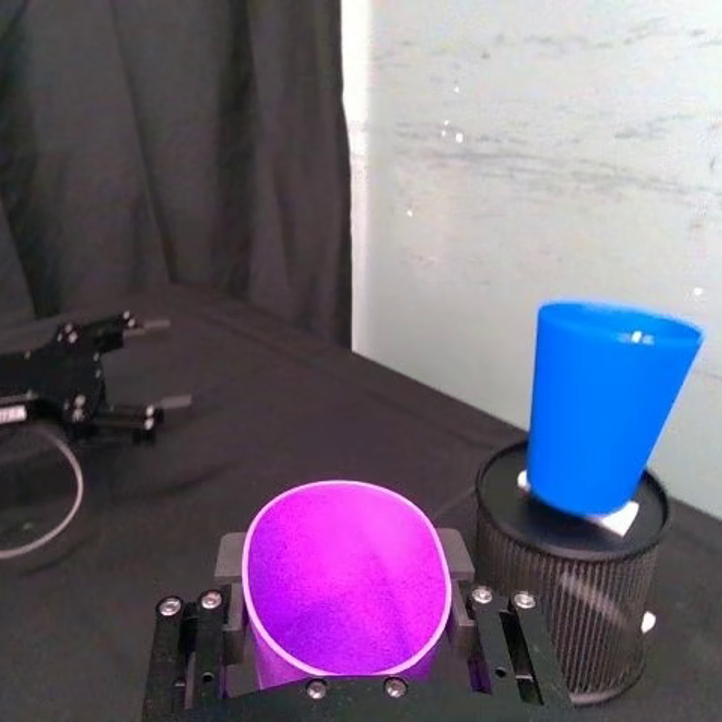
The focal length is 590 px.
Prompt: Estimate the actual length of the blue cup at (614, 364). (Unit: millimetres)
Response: Around 92 mm

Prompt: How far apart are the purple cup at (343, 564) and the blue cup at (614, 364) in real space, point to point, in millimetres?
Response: Around 133 mm

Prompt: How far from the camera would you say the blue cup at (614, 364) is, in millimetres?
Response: Around 222 mm

